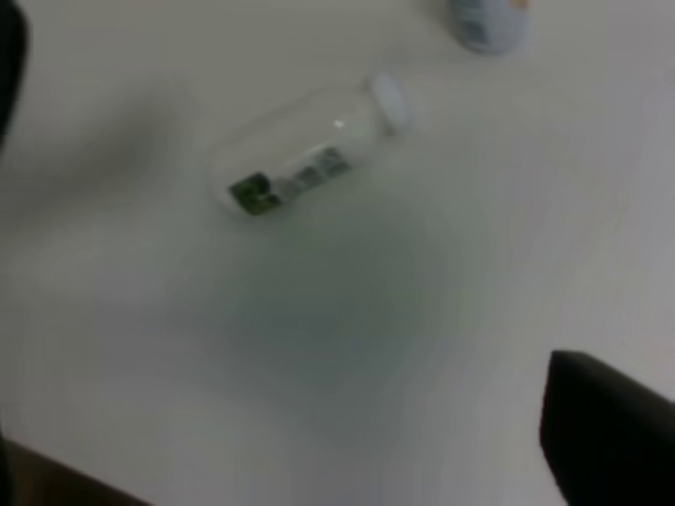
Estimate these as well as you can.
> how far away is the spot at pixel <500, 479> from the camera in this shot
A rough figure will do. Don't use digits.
Three hundred seventy-six millimetres.
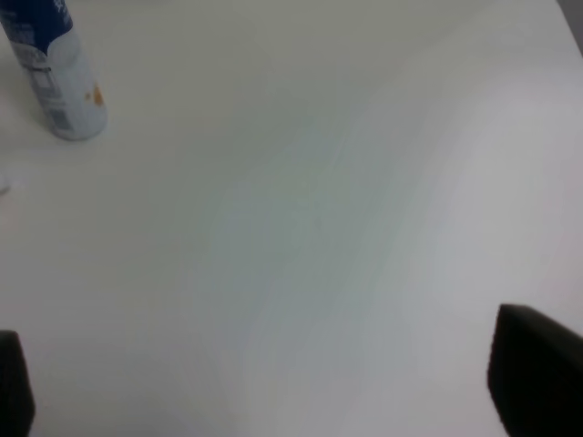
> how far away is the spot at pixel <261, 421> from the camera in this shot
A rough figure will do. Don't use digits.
Three hundred seventy-one millimetres.
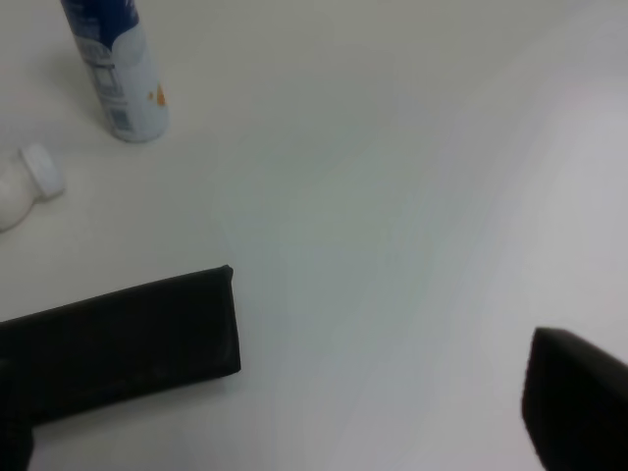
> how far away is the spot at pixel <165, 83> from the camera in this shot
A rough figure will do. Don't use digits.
Five hundred fifty-seven millimetres.
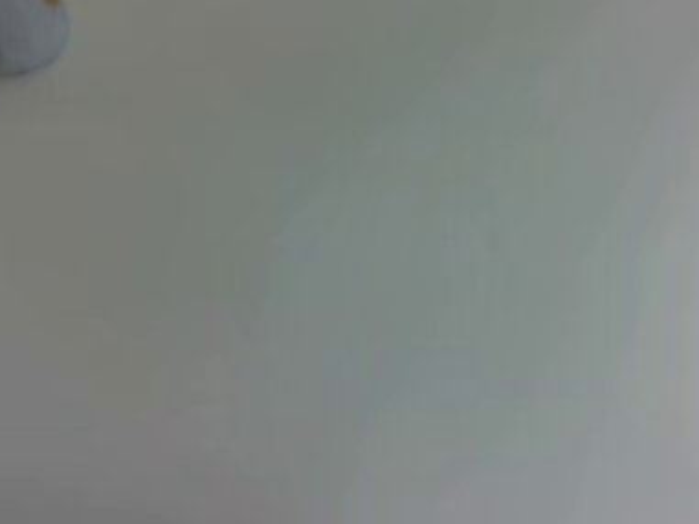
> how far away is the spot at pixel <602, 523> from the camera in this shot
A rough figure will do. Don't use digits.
Three hundred ninety-one millimetres.
